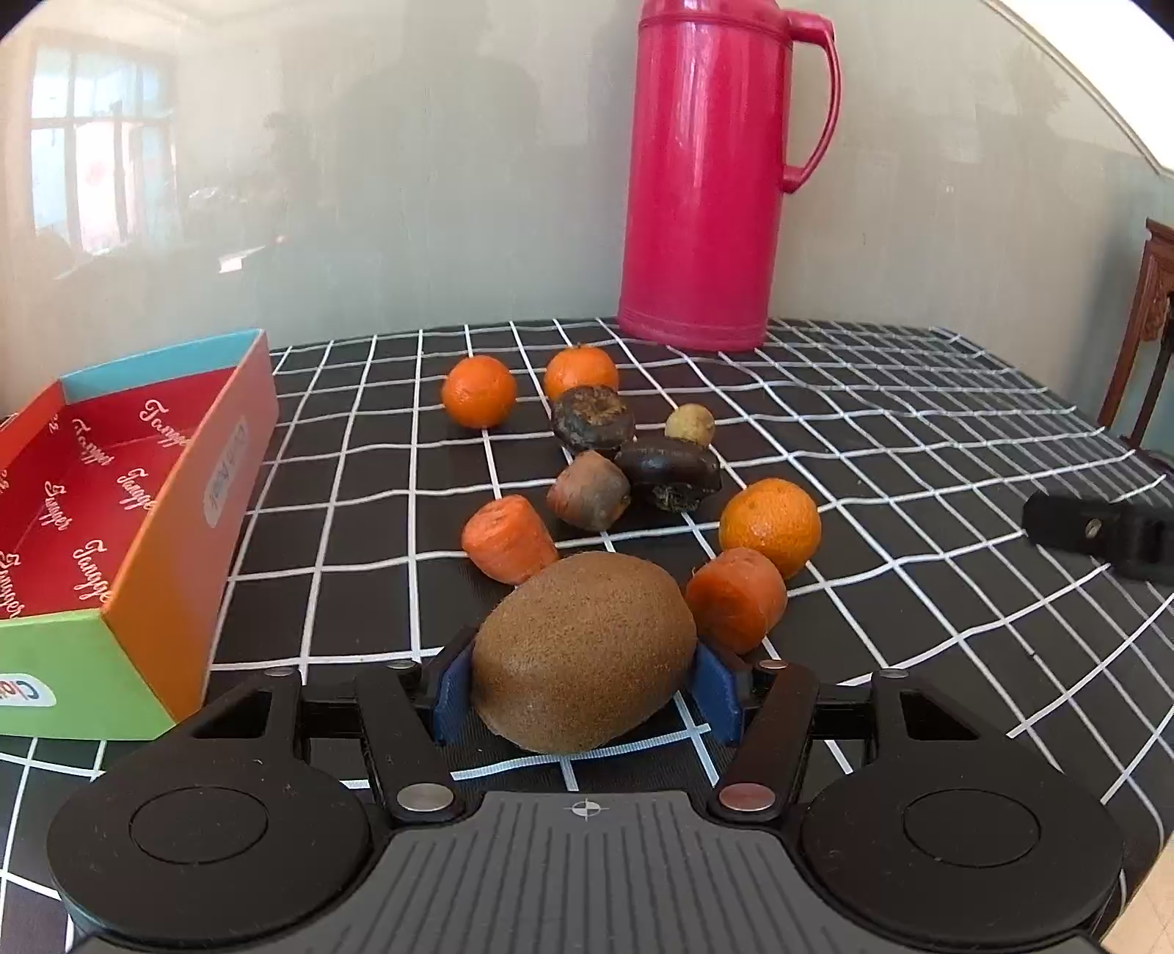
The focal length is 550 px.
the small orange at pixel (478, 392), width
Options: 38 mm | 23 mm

38 mm

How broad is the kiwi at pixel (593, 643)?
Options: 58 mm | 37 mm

58 mm

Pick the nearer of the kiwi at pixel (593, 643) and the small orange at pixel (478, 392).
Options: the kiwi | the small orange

the kiwi

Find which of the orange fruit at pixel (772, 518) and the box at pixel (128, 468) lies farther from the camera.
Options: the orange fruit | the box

the box

